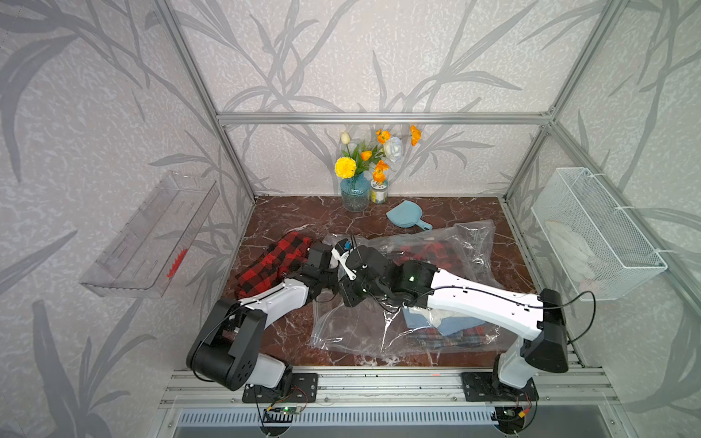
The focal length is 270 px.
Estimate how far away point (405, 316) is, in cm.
84.7
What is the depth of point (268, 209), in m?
1.194
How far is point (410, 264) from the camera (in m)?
0.523
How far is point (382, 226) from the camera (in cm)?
112.0
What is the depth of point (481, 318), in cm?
47.7
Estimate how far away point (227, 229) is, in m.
1.082
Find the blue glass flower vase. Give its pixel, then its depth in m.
(356, 198), 1.114 m
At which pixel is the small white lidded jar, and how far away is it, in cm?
(379, 195), 117.7 cm
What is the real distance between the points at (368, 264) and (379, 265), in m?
0.027
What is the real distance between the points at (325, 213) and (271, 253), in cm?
28.9
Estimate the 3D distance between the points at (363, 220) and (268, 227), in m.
0.402
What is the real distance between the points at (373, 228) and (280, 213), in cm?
41.5
